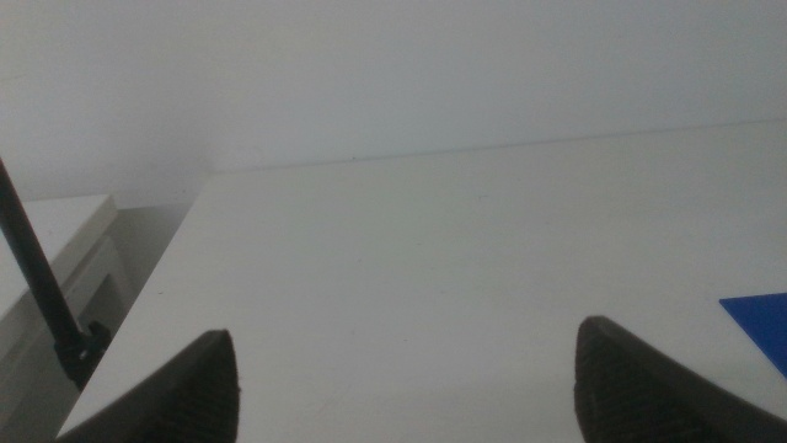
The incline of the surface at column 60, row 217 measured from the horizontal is 1 degree.
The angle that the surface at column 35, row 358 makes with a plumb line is 5 degrees.
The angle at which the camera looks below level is 29 degrees.
